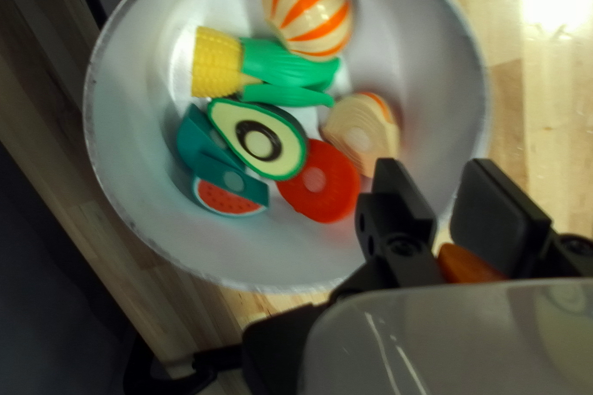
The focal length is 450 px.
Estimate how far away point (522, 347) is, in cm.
6.7
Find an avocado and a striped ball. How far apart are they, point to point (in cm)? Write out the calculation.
Avocado: at (259, 129), depth: about 26.5 cm
Striped ball: at (307, 2), depth: about 21.5 cm
Difference across the image: about 5.8 cm
Depth difference = 26.5 - 21.5 = 5.0 cm
Distance = sqrt(difference across the image^2 + depth difference^2) = sqrt(5.8^2 + 5.0^2) = 7.7 cm
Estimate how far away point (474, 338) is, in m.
0.069
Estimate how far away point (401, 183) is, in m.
0.133
